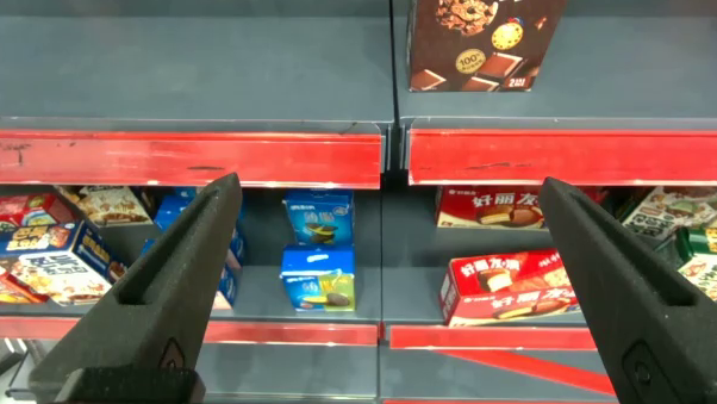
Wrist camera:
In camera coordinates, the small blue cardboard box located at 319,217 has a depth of 0.578 meters.
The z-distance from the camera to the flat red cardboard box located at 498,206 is 0.615 meters.
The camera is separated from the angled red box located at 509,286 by 0.491 meters.
